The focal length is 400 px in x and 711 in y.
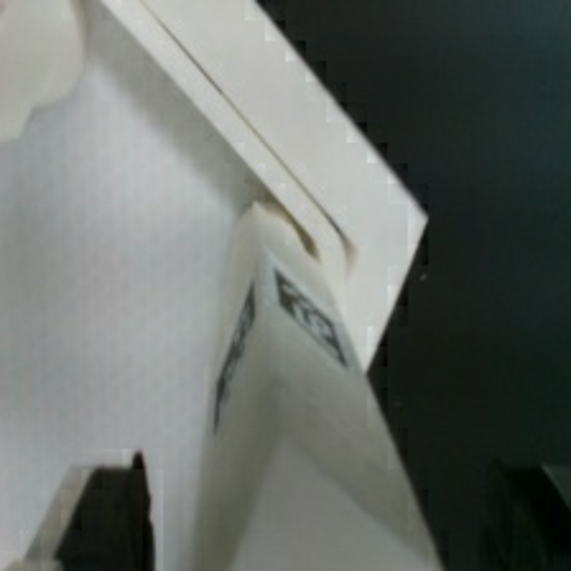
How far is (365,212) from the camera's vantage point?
158mm

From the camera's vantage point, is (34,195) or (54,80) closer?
(54,80)

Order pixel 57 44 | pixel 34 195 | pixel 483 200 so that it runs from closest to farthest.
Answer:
pixel 57 44
pixel 34 195
pixel 483 200

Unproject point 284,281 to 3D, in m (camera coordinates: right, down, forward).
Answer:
(-0.001, 0.000, 0.111)

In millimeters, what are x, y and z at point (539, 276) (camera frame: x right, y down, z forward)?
(126, -1, 204)

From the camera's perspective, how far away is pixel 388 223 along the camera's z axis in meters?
0.160

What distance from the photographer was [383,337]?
0.198m

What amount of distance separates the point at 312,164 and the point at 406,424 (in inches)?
3.98

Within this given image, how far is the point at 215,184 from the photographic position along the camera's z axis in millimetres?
174

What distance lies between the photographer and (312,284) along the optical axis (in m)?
0.133

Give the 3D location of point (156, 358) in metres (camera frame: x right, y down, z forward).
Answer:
(-0.060, 0.020, 0.183)

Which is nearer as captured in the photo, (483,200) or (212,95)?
(212,95)

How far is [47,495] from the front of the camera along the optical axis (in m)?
0.187

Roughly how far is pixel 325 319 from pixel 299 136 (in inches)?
2.01

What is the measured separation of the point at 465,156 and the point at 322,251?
8.0cm

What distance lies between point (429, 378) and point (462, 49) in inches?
3.54

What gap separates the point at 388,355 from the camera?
0.200m

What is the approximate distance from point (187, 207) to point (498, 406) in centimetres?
16.9

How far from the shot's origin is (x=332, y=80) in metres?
0.175

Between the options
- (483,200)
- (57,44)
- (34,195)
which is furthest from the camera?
(483,200)

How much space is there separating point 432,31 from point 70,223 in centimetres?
16.2

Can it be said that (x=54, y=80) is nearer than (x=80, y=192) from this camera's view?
Yes

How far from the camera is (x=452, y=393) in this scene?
0.684 feet
